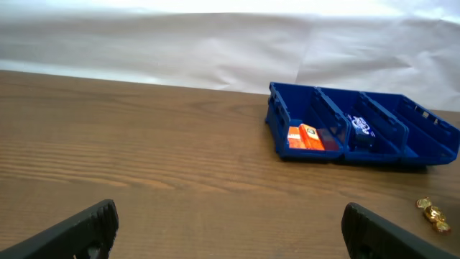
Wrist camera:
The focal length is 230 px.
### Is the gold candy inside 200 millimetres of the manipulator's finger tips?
no

